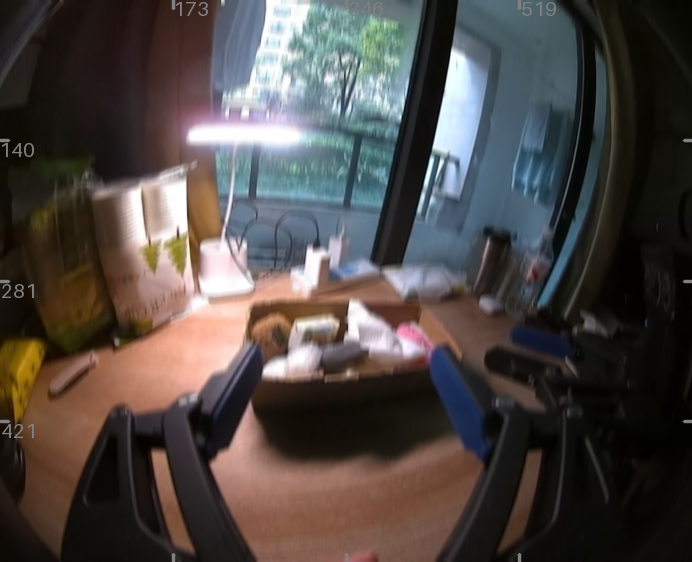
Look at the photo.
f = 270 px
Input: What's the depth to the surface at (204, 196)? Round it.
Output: 16 in
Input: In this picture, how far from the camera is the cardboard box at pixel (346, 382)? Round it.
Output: 10 in
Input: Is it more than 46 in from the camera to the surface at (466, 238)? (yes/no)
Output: yes
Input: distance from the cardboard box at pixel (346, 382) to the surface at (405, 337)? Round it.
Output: 5 in
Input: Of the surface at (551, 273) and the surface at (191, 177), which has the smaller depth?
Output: the surface at (191, 177)
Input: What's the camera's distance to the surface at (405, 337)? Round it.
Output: 14 in
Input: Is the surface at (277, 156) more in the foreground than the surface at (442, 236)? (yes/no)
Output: yes
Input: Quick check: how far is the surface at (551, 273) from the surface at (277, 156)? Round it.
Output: 49 in
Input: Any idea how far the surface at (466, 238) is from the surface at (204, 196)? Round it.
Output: 93 in
